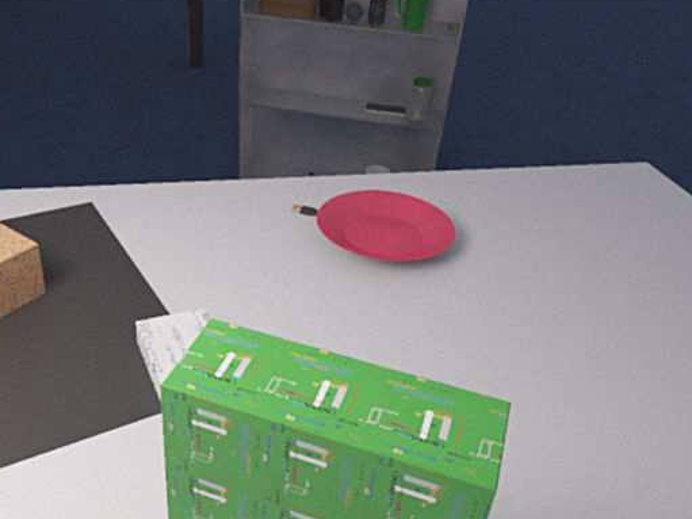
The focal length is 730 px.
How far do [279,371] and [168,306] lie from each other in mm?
419

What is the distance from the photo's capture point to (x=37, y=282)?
73.6 cm

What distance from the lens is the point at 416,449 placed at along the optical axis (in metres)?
0.334

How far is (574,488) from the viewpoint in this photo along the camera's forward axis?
2.017 ft

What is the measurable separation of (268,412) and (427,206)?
64.7cm

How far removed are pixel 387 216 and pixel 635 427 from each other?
1.317ft

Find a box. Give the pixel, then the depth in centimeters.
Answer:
[322, 506], 36.0 centimeters

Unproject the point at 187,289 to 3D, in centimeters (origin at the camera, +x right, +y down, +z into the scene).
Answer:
(-17.4, 3.3, 78.6)

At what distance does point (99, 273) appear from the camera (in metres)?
0.792

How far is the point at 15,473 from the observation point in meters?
0.556

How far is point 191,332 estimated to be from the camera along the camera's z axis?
26.87 inches

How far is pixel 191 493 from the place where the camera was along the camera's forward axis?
388 mm

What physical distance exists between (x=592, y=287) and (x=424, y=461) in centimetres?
59.8

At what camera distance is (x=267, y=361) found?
0.373m

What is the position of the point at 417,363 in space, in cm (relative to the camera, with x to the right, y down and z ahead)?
(7.0, 10.3, 72.4)

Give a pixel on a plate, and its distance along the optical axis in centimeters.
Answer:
[385, 225], 93.7 centimeters
